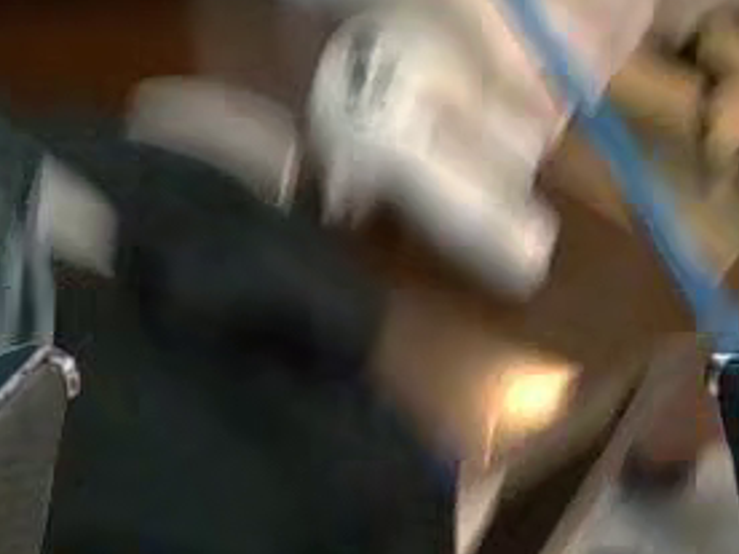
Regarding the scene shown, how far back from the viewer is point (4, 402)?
9.4 centimetres

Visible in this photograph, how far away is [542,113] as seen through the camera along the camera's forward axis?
2.203ft

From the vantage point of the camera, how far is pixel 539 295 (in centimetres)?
54.4

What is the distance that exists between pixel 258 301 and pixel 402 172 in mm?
179

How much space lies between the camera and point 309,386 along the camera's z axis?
1.222 ft

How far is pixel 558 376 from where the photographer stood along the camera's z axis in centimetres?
51.2

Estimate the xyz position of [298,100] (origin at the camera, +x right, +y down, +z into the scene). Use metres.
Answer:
(-0.042, -0.103, 0.630)

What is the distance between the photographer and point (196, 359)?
1.160 ft

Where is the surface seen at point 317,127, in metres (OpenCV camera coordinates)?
(-0.029, -0.081, 0.584)

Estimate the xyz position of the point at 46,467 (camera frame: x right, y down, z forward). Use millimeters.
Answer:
(-32, 19, 107)

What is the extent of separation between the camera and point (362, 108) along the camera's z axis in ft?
1.898

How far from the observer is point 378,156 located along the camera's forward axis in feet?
1.771

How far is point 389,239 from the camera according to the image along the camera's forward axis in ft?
1.749
